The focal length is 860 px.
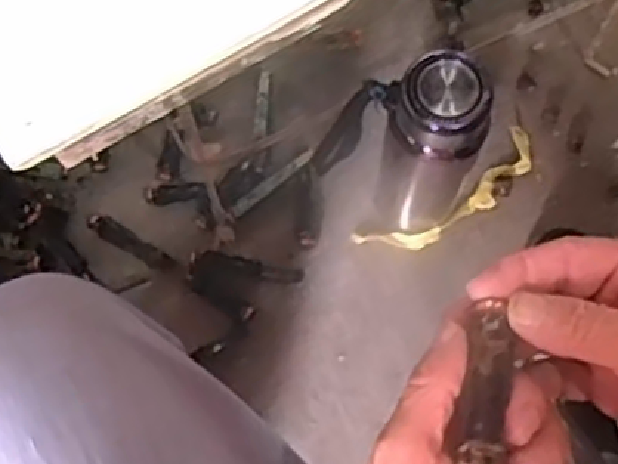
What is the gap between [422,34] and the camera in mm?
861

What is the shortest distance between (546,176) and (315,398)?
305mm

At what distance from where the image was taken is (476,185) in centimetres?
81.7

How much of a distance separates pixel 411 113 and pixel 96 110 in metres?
0.296

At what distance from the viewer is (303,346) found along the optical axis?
2.559 feet

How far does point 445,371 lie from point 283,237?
485mm

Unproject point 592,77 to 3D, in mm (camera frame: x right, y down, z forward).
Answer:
(279, -152, 842)

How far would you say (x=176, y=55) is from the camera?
1.249 ft

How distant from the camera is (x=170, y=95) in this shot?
0.383 meters

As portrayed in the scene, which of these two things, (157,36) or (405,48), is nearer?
(157,36)

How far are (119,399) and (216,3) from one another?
177 millimetres

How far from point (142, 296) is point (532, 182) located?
382mm

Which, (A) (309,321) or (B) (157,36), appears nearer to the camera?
(B) (157,36)

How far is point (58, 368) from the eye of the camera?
0.348m

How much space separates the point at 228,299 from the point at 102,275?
11.8 centimetres

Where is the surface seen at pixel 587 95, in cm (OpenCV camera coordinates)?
(27.4, -13.3, 83.7)

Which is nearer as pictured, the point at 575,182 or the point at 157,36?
the point at 157,36

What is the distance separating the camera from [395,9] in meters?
0.870

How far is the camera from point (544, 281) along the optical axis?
349 millimetres

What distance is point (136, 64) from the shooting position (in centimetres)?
37.7

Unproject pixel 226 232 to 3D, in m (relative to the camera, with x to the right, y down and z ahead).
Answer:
(-0.076, 0.001, 0.803)
